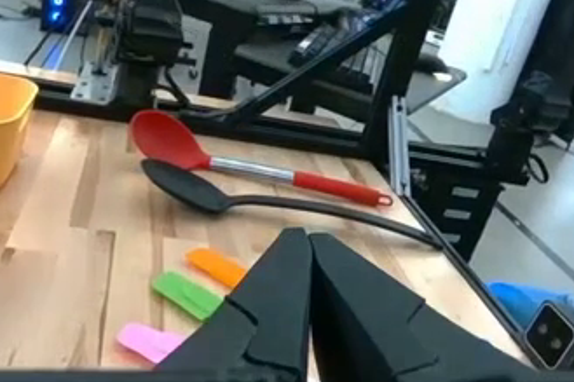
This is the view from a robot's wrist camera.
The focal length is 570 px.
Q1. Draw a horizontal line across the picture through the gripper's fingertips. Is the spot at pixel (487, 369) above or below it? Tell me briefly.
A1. In the picture, the spot at pixel (487, 369) is below the gripper's fingertips.

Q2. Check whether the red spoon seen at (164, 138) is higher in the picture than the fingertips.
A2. Yes.

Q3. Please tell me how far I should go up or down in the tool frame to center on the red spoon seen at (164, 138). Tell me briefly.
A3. You'd move 0.113 metres down.

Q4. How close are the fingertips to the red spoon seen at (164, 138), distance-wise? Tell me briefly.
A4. Distance is 0.441 metres.

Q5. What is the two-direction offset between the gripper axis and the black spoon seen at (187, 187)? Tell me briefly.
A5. Go 0.071 metres to the left and 0.138 metres down.

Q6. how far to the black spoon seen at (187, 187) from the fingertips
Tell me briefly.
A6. approx 0.388 metres

